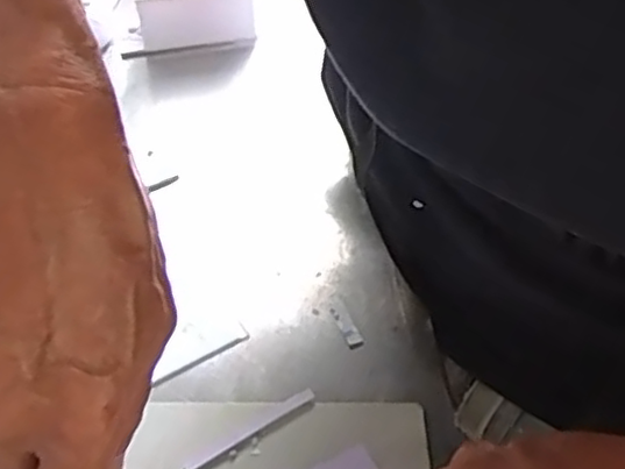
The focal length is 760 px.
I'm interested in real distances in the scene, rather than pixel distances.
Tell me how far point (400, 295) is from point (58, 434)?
20.3 centimetres

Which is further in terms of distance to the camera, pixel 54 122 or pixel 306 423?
pixel 306 423

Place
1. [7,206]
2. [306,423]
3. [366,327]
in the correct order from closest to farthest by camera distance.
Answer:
[7,206]
[306,423]
[366,327]

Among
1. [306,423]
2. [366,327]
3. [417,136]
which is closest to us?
[417,136]

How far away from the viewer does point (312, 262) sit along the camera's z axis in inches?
21.16

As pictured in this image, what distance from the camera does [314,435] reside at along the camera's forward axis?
0.327 m

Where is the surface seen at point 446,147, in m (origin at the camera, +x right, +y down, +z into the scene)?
(0.045, -0.030, 0.264)

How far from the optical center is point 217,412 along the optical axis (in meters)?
0.336

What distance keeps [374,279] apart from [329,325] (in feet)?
0.109

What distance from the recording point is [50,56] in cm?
21.4

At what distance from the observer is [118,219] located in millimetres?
222

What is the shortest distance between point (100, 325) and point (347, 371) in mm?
162

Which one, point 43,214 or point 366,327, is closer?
point 43,214

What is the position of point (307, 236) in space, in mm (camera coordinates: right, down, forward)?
(-5, 1, 541)

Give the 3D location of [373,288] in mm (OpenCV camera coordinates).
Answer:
(28, 26, 381)

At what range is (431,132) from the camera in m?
0.265

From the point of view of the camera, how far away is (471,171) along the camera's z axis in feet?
0.858

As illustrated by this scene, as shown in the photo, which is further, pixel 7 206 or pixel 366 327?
pixel 366 327

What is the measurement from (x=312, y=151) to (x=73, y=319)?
0.352 metres

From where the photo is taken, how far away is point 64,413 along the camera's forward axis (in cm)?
21.2

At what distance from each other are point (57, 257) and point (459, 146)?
137mm

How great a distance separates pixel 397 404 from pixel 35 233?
0.186 meters

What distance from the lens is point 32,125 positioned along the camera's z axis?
208mm
